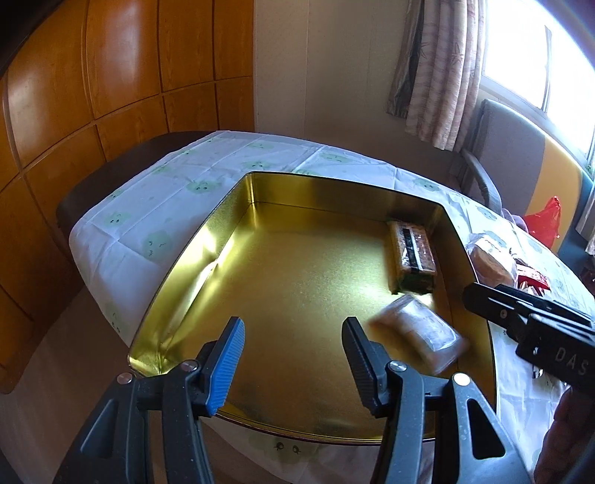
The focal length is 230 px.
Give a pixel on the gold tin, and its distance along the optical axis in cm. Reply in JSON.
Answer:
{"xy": [208, 246], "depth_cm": 23.5}

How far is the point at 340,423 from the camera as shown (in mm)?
143

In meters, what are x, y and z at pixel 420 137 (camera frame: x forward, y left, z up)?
(0.864, -0.621, 0.594)

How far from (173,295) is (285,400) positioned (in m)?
0.132

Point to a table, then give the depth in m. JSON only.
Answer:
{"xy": [123, 220], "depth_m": 0.311}

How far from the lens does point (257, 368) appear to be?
175 millimetres

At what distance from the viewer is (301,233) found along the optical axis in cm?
28.8

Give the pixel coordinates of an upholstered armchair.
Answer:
(521, 149)

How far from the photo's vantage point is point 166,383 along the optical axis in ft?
0.204

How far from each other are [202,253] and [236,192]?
0.093 metres

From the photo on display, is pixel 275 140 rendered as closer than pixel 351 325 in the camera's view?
No

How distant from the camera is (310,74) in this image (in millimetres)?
1107

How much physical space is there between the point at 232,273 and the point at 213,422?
0.155 m

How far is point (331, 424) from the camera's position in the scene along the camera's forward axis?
14.3 centimetres

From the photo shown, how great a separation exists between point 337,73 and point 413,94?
52.5cm

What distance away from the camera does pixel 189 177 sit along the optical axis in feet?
1.316

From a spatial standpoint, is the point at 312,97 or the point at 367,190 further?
the point at 312,97

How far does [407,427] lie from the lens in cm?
4.6

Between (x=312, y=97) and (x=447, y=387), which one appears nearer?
(x=447, y=387)

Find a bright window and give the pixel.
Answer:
[521, 48]

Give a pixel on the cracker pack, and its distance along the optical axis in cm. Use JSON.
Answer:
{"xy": [411, 257], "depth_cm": 23.5}

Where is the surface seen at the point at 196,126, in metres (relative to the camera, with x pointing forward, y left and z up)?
(1.108, 0.569, 0.795)
